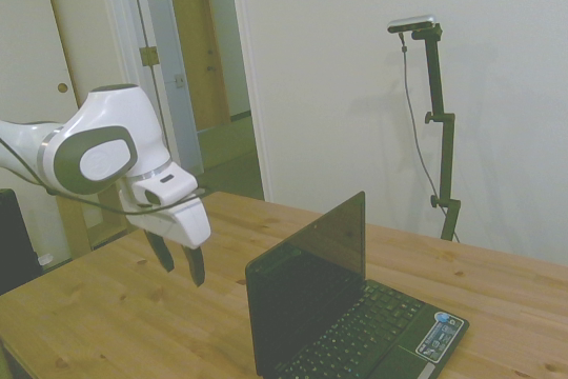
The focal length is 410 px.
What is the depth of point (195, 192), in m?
0.634
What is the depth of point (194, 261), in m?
0.677
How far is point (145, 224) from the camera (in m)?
0.706
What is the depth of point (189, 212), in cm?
61.3
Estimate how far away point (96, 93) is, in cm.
58.0
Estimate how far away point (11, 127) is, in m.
0.571
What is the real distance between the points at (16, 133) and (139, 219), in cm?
23.6
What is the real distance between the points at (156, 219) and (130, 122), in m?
0.174
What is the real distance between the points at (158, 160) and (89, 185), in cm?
11.3
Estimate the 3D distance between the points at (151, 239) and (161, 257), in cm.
3.7
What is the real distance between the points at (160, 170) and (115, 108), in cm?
11.4
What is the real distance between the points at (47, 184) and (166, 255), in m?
0.258
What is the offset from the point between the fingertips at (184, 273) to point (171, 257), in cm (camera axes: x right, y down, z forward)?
-2.9, -2.1, 2.5
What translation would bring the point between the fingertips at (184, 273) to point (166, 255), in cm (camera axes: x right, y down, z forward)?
-3.6, -2.7, 1.6
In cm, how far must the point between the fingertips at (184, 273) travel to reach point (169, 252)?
5.0
